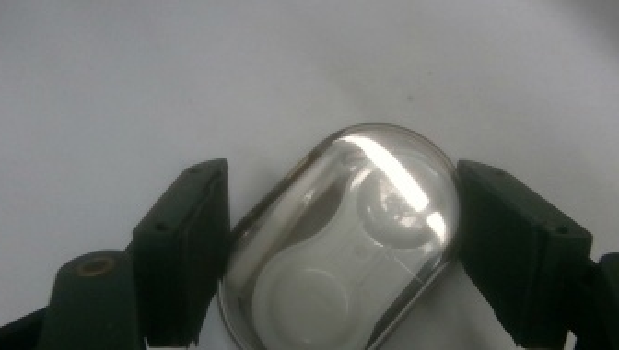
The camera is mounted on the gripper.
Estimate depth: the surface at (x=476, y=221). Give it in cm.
8.3
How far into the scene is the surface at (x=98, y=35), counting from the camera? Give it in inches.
5.0
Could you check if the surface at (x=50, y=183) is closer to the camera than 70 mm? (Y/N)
N
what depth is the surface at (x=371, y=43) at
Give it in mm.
124
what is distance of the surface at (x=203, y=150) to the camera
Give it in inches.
4.6
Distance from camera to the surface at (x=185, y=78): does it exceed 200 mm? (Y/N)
N
